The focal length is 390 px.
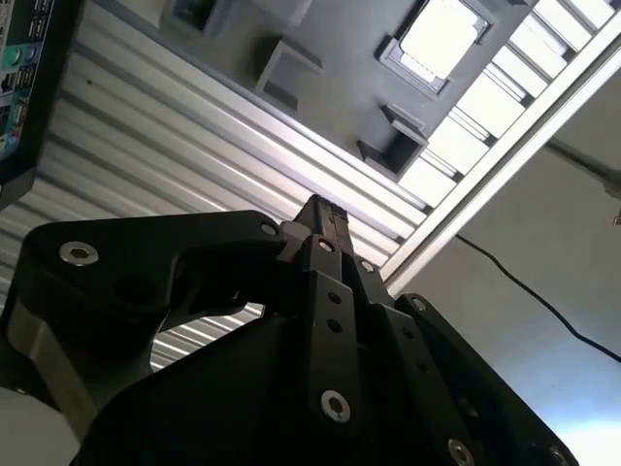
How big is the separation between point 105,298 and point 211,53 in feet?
0.858

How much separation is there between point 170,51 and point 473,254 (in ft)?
4.469

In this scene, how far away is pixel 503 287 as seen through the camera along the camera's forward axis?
151.5 cm

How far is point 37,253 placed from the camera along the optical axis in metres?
0.066

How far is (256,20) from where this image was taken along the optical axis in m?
0.269

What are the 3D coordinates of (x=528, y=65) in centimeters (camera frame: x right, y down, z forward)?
(16.9, -12.9, 29.3)

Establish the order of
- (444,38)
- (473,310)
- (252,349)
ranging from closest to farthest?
(252,349), (444,38), (473,310)

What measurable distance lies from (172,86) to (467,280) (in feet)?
4.665

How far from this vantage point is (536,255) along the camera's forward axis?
1.424 metres

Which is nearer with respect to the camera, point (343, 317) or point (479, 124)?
point (343, 317)

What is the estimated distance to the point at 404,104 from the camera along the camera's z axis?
30.0cm

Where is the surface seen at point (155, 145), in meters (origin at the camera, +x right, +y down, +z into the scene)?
(-0.130, -0.074, 0.322)

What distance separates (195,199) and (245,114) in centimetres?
9.3

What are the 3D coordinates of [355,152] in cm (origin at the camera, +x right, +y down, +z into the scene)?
(3.9, -6.7, 32.3)

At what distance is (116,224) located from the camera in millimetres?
82

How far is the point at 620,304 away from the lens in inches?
62.02

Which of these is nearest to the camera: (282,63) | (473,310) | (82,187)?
(282,63)

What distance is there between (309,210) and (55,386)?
3.78 inches

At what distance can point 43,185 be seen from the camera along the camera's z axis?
0.339 metres

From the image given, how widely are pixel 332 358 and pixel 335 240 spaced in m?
0.059

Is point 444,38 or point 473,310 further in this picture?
point 473,310

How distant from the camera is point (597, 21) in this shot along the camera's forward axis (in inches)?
10.93

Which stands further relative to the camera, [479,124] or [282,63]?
[479,124]
